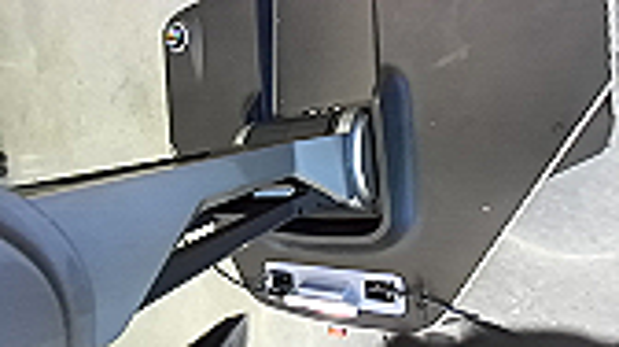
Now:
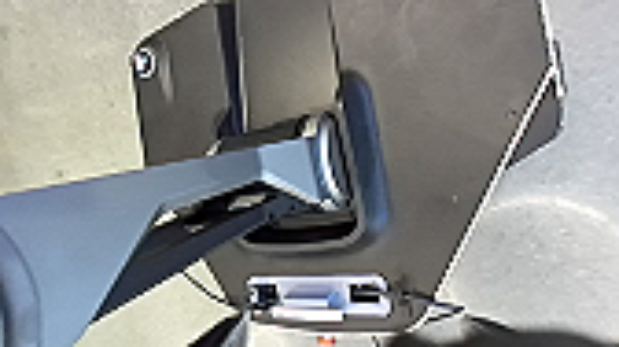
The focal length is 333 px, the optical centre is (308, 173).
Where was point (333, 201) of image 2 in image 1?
[359, 198]
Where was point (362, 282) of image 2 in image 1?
[379, 280]
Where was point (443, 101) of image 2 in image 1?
[487, 106]
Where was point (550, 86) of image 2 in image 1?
[605, 104]
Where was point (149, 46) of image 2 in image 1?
[182, 20]
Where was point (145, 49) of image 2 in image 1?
[178, 23]
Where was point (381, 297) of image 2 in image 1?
[396, 296]
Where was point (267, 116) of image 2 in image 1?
[297, 102]
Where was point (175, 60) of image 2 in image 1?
[208, 38]
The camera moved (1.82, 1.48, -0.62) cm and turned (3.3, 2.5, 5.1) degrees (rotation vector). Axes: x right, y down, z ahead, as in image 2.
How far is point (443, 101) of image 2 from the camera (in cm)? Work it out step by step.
In image 1: (487, 106)
Lens distortion: small
Without the rotation = (487, 106) rotated by (-3.3, -2.5, -5.1) degrees = (461, 113)
Disparity in x = 461 − 443 = 18 px
Pixels from centre = 461 − 308 = 153 px
Depth = (focal length × move right − pixels from centre × move ahead) ÷ disparity = (333 × 1.82 − 153 × (-0.62)) ÷ 18 = (606.06 − (-94.86)) ÷ 18 = 700.92 ÷ 18 = 38.9 cm
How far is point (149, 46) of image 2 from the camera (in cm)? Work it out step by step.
In image 1: (182, 20)
Lens distortion: small
Without the rotation = (182, 20) rotated by (-3.3, -2.5, -5.1) degrees = (156, 52)
Disparity in x = 156 − 149 = 7 px, too small to triangulate
Depth ≈ 60.1 cm
